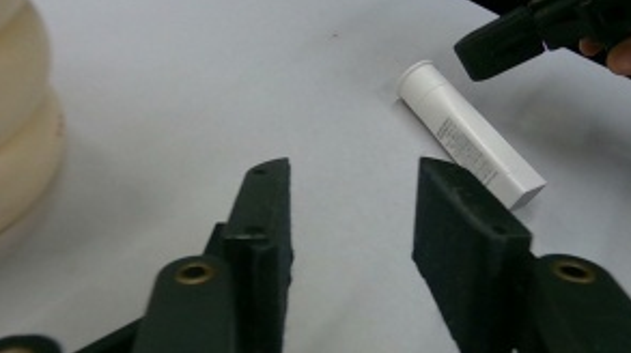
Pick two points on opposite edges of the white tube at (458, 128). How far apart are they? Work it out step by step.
Physical size ≈ 9.1 cm
Edge pixels: (406, 74), (527, 199)
Size in pixels = √((527 − 406)² + (199 − 74)²) = 174 px
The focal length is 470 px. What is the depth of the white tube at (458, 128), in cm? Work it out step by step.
Depth = focal length × physical size ÷ size in pixels = 470 × 9.1 ÷ 174 = 24.6 cm
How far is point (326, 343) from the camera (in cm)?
16.2
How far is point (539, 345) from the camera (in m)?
0.07
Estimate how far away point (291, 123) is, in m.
0.24
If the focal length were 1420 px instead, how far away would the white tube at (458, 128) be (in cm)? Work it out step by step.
Depth = focal length × physical size ÷ size in pixels = 1420 × 9.1 ÷ 174 = 74.3 cm
